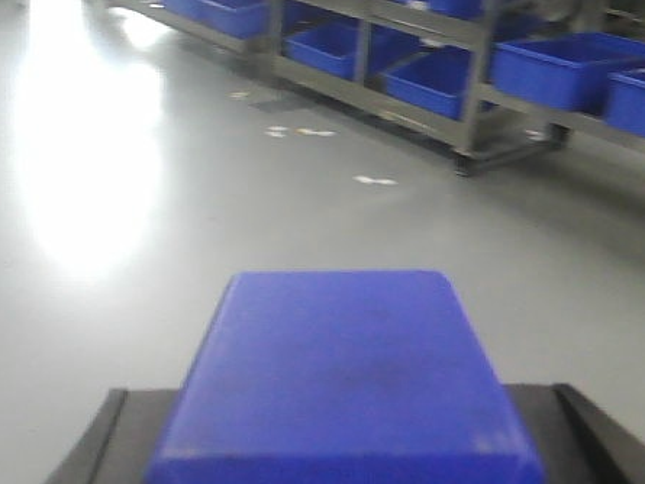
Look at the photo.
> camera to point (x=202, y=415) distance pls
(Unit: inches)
approx. 3.5 inches
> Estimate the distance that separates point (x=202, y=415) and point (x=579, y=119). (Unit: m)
approx. 2.704 metres
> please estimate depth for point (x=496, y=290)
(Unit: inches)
approx. 83.0 inches
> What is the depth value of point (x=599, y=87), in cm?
approx. 269.1 centimetres
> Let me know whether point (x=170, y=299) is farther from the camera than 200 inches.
no
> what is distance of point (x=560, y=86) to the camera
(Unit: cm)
approx. 263.9 centimetres
